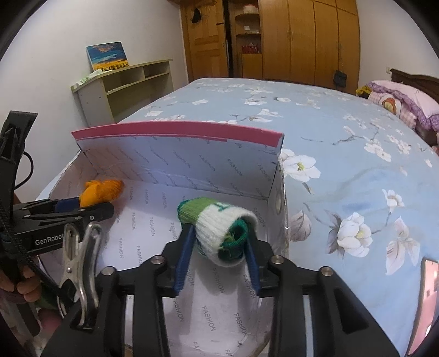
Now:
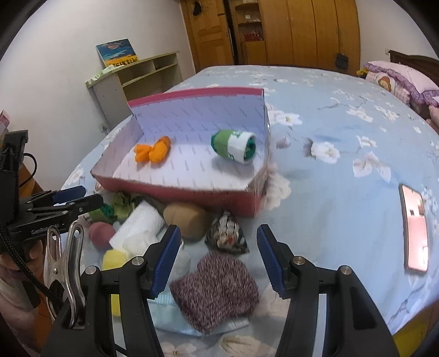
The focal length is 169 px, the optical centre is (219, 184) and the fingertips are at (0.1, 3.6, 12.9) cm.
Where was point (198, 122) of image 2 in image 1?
[162, 173]
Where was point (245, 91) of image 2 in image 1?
[242, 136]
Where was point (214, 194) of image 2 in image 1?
out of view
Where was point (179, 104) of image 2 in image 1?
[131, 144]
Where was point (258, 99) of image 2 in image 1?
[267, 152]
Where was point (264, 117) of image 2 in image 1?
[274, 183]
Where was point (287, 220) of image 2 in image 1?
out of view
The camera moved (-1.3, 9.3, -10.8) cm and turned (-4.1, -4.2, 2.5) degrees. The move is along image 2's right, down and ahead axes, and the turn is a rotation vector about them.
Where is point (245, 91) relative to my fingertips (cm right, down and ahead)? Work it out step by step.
Match in image 1: (242, 136)
Lens distortion: too large to triangulate
Estimated depth ≈ 22.3 cm
Right of the camera ≈ 3.9 cm
Down from the camera ≈ -13.8 cm
From the fingertips = (right, down, depth) - fingertips = (3.9, -13.8, 22.3) - (0.1, 3.6, 12.9) = (3.8, -17.4, 9.4) cm
Would the fingertips close on that exact spot? no
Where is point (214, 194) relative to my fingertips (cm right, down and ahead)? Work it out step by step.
Match in image 1: out of view, so can't triangulate
Estimated depth ≈ 17.0 cm
Right of the camera = (x - centre x) * depth / focal length = (214 - 219) * 17.0 / 169 = -0.5 cm
Down from the camera = (y - centre y) * depth / focal length = (194 - 184) * 17.0 / 169 = 1.0 cm
From the fingertips = (right, down, depth) - fingertips = (-0.5, 1.0, 17.0) - (0.1, 3.6, 12.9) = (-0.6, -2.6, 4.1) cm
Would the fingertips close on that exact spot? no
